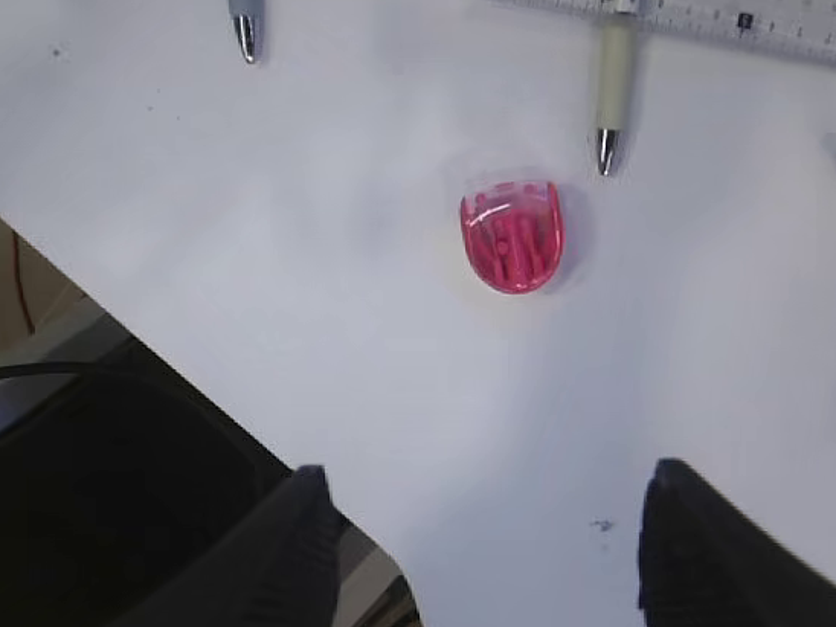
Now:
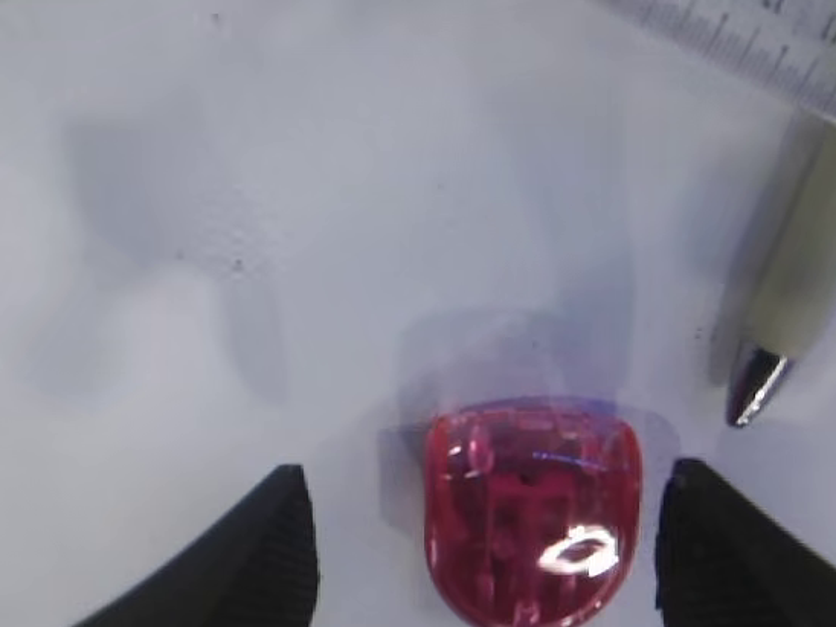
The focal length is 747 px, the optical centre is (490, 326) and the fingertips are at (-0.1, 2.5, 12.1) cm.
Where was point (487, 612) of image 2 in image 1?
[502, 283]
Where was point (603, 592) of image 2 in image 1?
[555, 259]
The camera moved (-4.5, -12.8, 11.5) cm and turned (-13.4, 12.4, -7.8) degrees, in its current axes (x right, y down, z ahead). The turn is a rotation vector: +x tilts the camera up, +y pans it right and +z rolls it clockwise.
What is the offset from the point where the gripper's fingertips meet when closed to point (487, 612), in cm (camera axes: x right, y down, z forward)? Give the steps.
Match in image 1: (502, 283)
Lens distortion: small
With the camera's turn undone = (502, 283) rotated by (13.4, -12.4, 7.8) degrees = (354, 90)
Parallax in y = 90 - 612 = -522 px
Pixels from centre = 90 - 326 = -236 px
Depth = (focal length × move down - pixels from centre × move ahead) / parallax = (747 × (-12.8) - (-236) × 11.5) / (-522) = (-9561.6 - (-2714)) / (-522) = -6847.6 / (-522) = 13.1 cm
Right of the camera = (x - centre x) × depth / focal length = (487 - 490) × 13.1 / 747 = -0.1 cm
Down from the camera = (y - centre y) × depth / focal length = (612 - 326) × 13.1 / 747 = 5.0 cm
From the fingertips = (right, down, depth) - fingertips = (-0.1, 5.0, 13.1) - (-0.1, 2.5, 12.1) = (0.0, 2.5, 1.0) cm
Between the fingers? no
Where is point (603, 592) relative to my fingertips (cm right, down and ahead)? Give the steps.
Match in image 1: (555, 259)
Lens distortion: small
With the camera's turn undone = (555, 259) rotated by (13.4, -12.4, 7.8) degrees = (413, 74)
Parallax in y = 74 - 592 = -518 px
Pixels from centre = 74 - 326 = -252 px
Depth = (focal length × move down - pixels from centre × move ahead) / parallax = (747 × (-12.8) - (-252) × 11.5) / (-518) = (-9561.6 - (-2898)) / (-518) = -6663.6 / (-518) = 12.9 cm
Right of the camera = (x - centre x) × depth / focal length = (603 - 490) × 12.9 / 747 = 2.0 cm
Down from the camera = (y - centre y) × depth / focal length = (592 - 326) × 12.9 / 747 = 4.6 cm
From the fingertips = (right, down, depth) - fingertips = (2.0, 4.6, 12.9) - (-0.1, 2.5, 12.1) = (2.1, 2.1, 0.8) cm
Between the fingers? no
